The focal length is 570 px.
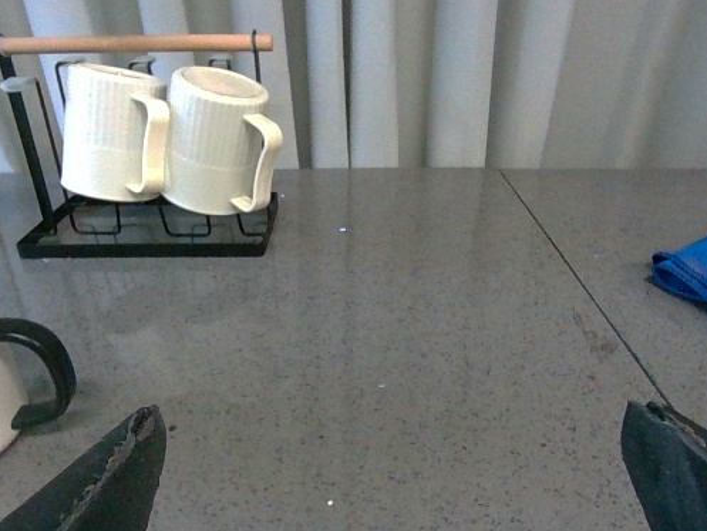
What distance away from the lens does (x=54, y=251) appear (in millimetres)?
510

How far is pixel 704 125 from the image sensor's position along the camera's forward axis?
759 mm

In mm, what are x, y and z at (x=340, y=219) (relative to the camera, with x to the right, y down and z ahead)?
(-14, -47, 591)

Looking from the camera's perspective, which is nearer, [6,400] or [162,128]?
[6,400]

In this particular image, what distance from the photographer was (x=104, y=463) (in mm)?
78

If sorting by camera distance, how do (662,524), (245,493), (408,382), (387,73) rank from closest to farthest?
(662,524)
(245,493)
(408,382)
(387,73)

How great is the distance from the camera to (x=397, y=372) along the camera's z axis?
367 millimetres

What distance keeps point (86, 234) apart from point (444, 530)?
1.469ft

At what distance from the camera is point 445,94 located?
72.1cm

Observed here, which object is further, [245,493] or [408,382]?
[408,382]

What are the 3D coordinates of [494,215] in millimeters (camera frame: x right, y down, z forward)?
(147, -52, 604)

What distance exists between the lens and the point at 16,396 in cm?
29.8

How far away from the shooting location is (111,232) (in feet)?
1.805

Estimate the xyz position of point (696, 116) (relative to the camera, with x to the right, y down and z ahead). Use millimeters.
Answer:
(444, -193, 756)

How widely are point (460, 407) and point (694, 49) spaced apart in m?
0.632

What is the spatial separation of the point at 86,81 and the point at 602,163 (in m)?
0.655

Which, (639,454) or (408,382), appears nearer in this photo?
(639,454)

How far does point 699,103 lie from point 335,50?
0.472 meters

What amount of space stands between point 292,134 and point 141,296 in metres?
0.364

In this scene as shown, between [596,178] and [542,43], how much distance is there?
0.175 m

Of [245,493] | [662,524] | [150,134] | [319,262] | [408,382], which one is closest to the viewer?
[662,524]

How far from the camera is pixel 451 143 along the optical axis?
747 mm

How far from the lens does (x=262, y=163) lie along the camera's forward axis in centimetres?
43.5
